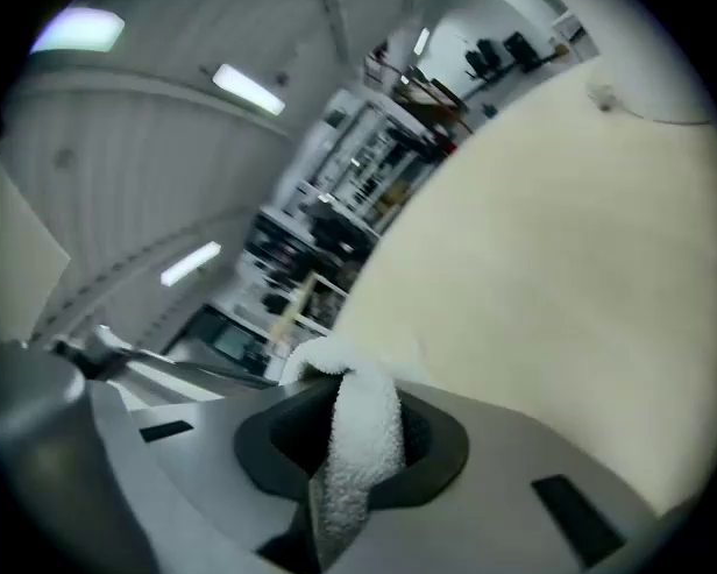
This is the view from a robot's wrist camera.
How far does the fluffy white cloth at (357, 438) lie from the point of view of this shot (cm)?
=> Estimated at 7.2 cm.
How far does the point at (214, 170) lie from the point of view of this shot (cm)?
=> Estimated at 177.2 cm.
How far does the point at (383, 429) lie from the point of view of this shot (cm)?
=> Estimated at 7.0 cm.
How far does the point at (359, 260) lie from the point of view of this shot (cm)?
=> Estimated at 284.1 cm.
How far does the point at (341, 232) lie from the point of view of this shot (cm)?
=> Estimated at 258.4 cm.
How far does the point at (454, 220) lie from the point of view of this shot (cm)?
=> Estimated at 26.8 cm.
